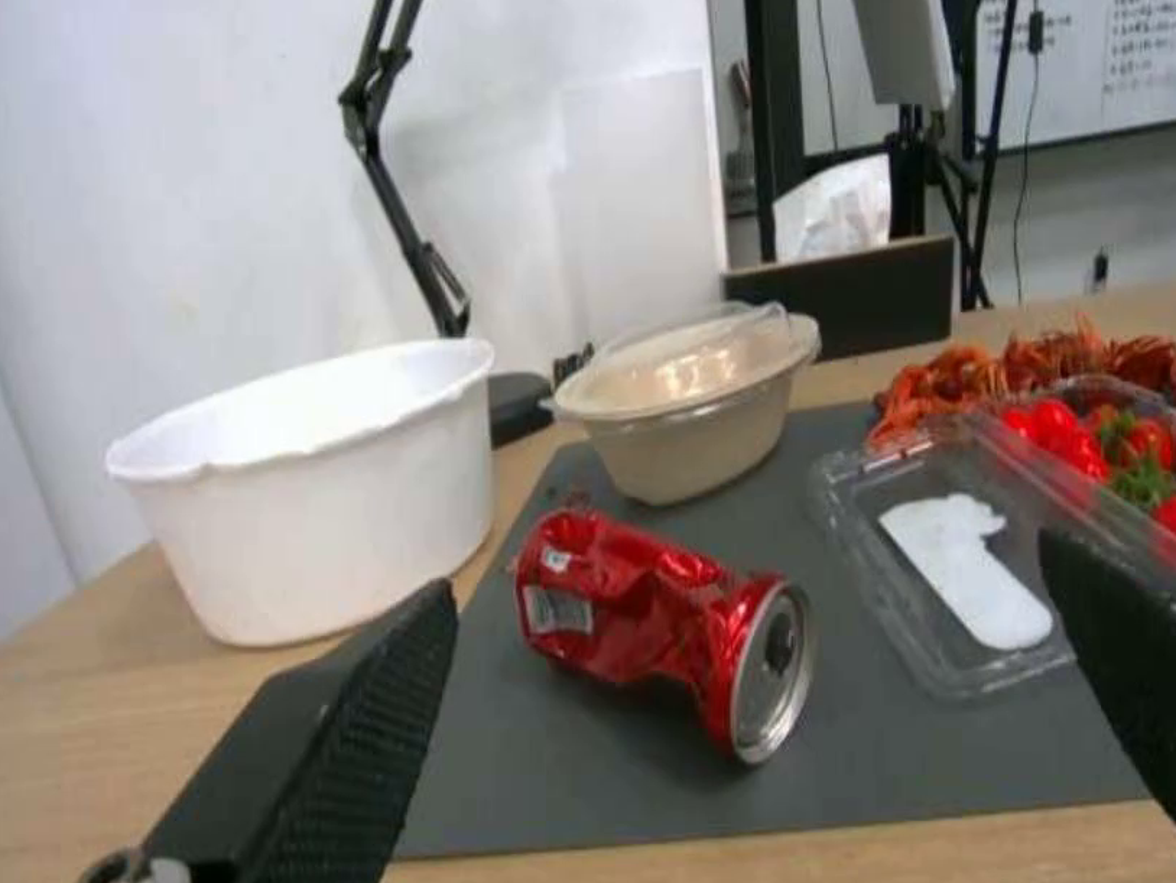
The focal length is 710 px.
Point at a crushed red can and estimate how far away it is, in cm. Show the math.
Pixel: (658, 632)
Edge pixels: (523, 540), (808, 696)
Size in pixels = sqrt((808 - 523)^2 + (696 - 540)^2) = 325 px
Real size: about 13.4 cm
Distance from the camera = focal length * real size / size in pixels = 710 * 13.4 / 325 = 29.3 cm
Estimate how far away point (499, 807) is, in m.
0.261
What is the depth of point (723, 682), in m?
0.235
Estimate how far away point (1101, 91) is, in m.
2.349
